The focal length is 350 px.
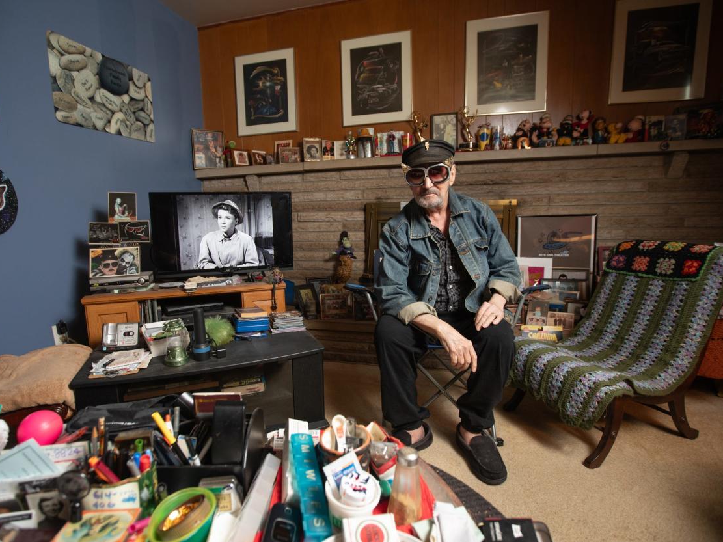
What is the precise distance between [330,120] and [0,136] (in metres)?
2.05

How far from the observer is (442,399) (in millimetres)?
2074

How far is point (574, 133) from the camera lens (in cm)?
247

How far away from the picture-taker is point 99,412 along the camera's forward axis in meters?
1.09

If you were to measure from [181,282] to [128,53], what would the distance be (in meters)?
1.67

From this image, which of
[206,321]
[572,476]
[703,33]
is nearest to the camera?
[572,476]

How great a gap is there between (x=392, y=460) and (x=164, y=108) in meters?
3.06

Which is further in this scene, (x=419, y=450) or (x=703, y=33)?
(x=703, y=33)

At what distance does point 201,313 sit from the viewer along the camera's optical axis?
162cm

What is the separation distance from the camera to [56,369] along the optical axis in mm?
1427

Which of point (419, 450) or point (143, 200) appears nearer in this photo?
point (419, 450)

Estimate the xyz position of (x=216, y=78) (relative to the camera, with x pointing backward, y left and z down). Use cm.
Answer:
(-306, 129, -171)

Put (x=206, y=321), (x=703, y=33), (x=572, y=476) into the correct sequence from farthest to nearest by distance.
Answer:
(x=703, y=33) > (x=206, y=321) > (x=572, y=476)

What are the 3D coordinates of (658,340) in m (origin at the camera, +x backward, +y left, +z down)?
(-1.66, -1.39, 0.33)

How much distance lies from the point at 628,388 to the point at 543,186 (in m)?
1.60

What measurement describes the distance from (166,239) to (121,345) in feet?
2.57

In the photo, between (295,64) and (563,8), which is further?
(295,64)

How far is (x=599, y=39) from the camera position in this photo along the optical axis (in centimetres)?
243

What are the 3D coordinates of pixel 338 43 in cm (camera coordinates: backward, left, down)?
(-279, 19, -184)

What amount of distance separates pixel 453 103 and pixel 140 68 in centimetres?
233

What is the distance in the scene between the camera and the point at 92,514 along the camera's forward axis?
0.62 m

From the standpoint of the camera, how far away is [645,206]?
8.10 ft

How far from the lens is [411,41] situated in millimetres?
2663
